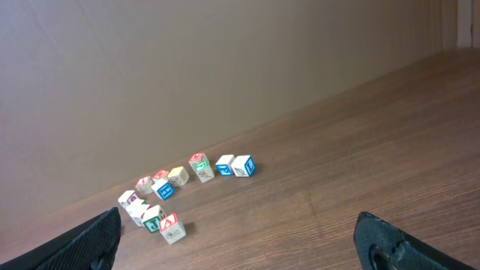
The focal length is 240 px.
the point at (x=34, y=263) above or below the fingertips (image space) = Below
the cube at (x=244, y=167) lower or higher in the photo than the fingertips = Higher
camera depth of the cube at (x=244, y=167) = 0.442 m
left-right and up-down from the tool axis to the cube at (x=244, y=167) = Right: 0.009 m, then down: 0.167 m
